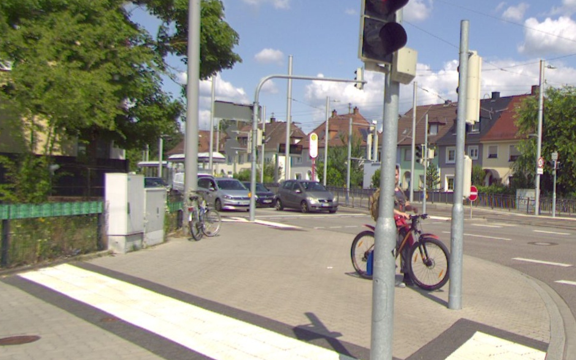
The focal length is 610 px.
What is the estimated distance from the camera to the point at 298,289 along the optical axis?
8175 mm

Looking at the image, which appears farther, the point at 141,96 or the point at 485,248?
the point at 141,96

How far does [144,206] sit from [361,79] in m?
14.5

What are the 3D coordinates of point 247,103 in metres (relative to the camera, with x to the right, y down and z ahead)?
(-1.37, -2.62, 22.63)

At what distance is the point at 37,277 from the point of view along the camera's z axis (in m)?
8.74

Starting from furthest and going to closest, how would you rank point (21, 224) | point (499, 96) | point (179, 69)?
point (499, 96) > point (179, 69) > point (21, 224)

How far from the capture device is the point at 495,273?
33.0 ft

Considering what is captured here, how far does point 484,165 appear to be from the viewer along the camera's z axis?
189 ft

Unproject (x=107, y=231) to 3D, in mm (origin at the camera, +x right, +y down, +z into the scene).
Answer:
(-3162, 900, 11657)

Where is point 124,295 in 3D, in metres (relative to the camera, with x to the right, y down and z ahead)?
(-1.87, 1.32, 7.55)

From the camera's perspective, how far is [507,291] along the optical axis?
27.7 ft

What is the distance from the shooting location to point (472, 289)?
28.0 ft

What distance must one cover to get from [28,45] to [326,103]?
4271 centimetres

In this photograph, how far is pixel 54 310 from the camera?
6.82m

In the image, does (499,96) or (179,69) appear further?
(499,96)

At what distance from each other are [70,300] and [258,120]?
52.0 feet

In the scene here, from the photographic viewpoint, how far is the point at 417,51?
13.9ft

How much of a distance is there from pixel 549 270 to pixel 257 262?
5.39 meters

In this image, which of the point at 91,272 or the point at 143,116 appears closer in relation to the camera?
the point at 91,272

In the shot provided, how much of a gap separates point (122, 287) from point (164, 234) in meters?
5.41

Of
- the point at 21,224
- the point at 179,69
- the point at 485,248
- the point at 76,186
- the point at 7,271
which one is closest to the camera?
the point at 7,271

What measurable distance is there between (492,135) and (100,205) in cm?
5093

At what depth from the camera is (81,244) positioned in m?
11.1
